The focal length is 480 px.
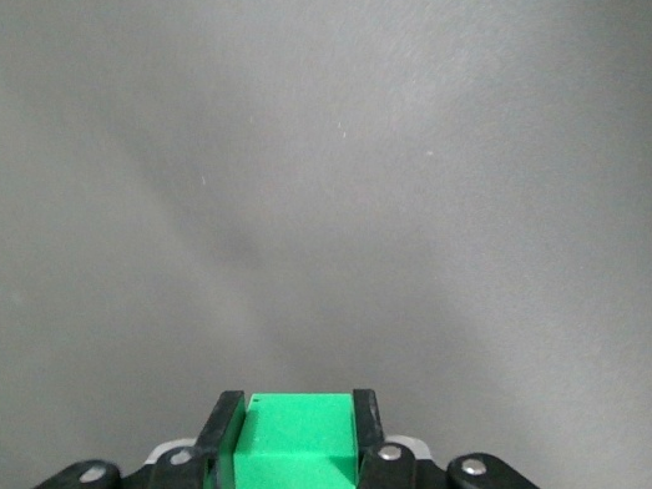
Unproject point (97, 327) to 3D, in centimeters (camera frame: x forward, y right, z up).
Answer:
(32.2, -15.3, -5.6)

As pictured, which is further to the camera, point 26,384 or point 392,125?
point 26,384

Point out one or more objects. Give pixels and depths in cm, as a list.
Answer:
- green cube (294, 464): 12.7 cm

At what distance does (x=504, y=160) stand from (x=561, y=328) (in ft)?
0.343

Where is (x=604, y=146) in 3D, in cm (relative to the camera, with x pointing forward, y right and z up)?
(25.9, 15.0, 5.3)

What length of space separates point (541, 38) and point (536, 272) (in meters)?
0.127

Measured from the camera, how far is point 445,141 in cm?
27.0

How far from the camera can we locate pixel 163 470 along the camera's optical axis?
0.110 m

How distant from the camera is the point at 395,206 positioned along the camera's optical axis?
0.922 ft

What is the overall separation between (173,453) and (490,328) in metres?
0.216

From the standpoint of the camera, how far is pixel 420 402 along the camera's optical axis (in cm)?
30.1

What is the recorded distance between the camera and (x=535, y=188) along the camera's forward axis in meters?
0.268

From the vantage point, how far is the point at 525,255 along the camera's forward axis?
27.6 centimetres

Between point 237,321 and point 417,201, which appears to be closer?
point 417,201

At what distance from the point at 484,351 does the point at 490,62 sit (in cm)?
16.5

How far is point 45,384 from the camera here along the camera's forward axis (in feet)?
1.103

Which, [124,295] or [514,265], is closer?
[514,265]

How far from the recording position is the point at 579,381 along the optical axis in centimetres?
28.4
